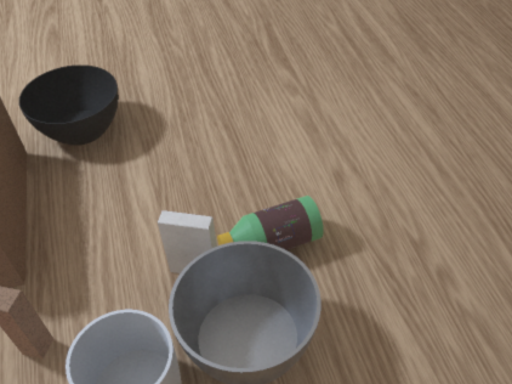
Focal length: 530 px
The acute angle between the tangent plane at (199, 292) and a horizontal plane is 75°.
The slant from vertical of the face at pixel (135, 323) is 1°.
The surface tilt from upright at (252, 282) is 18°.
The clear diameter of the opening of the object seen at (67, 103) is 14 centimetres.
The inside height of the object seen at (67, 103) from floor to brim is 6 centimetres.
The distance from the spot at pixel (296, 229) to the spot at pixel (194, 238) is 12 centimetres.
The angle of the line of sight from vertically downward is 44°.
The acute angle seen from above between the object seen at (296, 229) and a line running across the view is 22°.
